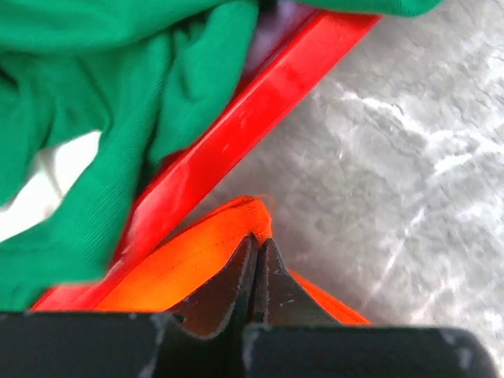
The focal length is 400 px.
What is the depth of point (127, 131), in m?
0.116
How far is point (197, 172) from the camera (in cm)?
11.9
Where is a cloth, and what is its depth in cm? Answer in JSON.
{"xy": [123, 44], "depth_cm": 11.8}
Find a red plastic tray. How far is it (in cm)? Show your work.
Location: (193, 171)
Opposite edges: (190, 147), (221, 178)
Span in pixels = √((221 - 190)² + (178 - 147)²) = 44 px
Actual span ≈ 1.3 cm
Distance = focal length · actual span / span in pixels = 400 · 1.3 / 44 = 11.8 cm
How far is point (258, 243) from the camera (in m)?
0.141
